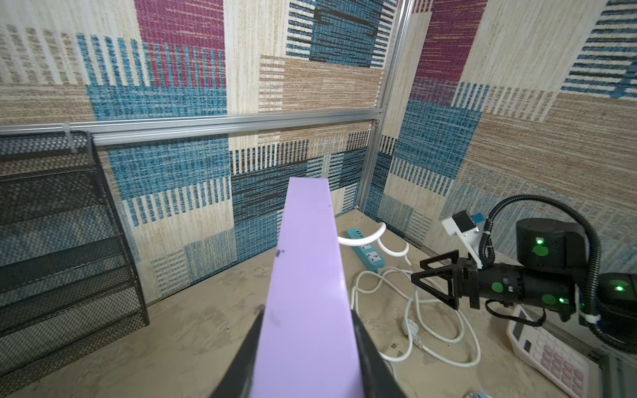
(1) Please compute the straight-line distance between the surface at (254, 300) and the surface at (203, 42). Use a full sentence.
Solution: The actual distance between the surface at (254, 300) and the surface at (203, 42) is close to 51.6 cm.
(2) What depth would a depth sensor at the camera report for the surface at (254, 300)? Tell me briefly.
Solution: The surface at (254, 300) sits 54.5 cm from the camera.
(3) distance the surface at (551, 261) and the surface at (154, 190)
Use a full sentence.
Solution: Measured point to point, the surface at (551, 261) and the surface at (154, 190) are 65.8 cm apart.
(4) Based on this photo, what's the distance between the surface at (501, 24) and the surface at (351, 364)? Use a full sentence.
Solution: The distance of the surface at (501, 24) from the surface at (351, 364) is about 76.0 cm.
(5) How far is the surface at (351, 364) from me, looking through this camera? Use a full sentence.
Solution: The surface at (351, 364) lies at roughly 7.1 cm from the camera.
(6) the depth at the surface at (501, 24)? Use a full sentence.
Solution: In this image, the depth of the surface at (501, 24) is roughly 52.3 cm.
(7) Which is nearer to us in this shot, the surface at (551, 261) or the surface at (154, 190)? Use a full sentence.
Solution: Between the surface at (551, 261) and the surface at (154, 190), the one more in the foreground is the surface at (551, 261).
